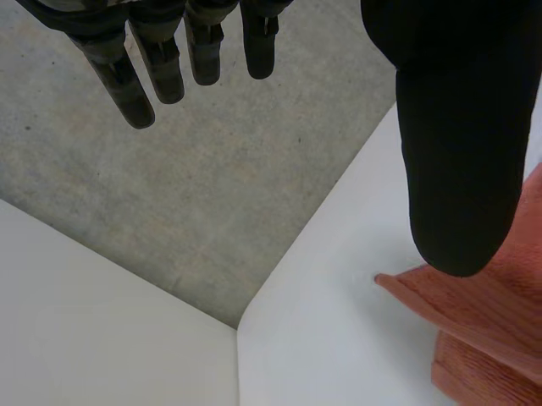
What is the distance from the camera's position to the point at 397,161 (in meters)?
0.44

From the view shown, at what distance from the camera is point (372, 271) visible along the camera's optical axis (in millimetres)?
350

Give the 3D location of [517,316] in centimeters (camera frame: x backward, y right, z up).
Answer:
(-19.5, 14.6, -6.6)

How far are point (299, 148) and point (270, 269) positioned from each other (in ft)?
0.75

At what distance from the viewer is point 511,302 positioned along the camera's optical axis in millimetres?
203

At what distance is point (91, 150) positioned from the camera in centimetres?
54.1

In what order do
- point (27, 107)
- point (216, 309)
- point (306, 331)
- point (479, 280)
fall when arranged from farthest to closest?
point (216, 309), point (27, 107), point (306, 331), point (479, 280)

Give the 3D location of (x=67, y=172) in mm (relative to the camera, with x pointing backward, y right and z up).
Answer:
(-544, -337, 54)

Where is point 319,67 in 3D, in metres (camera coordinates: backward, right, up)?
(-0.555, 0.080, 0.233)

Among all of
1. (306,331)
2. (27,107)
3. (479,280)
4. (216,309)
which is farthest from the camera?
(216,309)

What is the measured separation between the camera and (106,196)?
22.06 inches

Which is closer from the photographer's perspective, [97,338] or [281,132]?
[97,338]

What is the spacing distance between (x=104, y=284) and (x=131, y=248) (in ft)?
0.31

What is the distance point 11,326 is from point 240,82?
44.4 centimetres

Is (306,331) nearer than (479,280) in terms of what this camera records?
No

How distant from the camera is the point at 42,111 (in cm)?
51.9

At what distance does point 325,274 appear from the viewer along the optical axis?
1.427 feet

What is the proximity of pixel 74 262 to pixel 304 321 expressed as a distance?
1.186 ft

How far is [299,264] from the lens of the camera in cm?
53.0

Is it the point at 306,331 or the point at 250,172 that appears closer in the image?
the point at 306,331

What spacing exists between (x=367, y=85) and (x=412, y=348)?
0.45 metres

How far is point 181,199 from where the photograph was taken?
0.58 m

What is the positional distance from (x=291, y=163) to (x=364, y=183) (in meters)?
0.14
